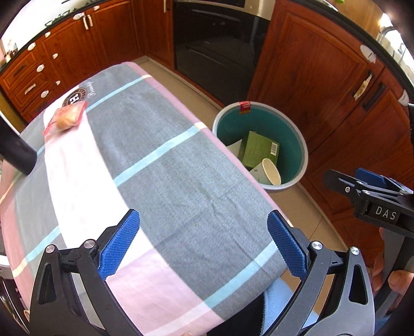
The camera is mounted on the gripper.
Find the distance between the spot at (311, 121) and the camera. Use mm. 453
Is the gap between the camera and the cloth-covered table seen at (160, 186) smaller than 130 mm? No
distance camera the spot at (176, 205)
Use mm. 200
Depth to the spot at (246, 292), please. Use mm. 151
Along the camera's viewing axis, how much farther is the spot at (246, 58) than the spot at (307, 162) in mm? 196
Is the distance from the camera to the spot at (119, 103) smaller than the distance from the camera to the spot at (279, 213)? No
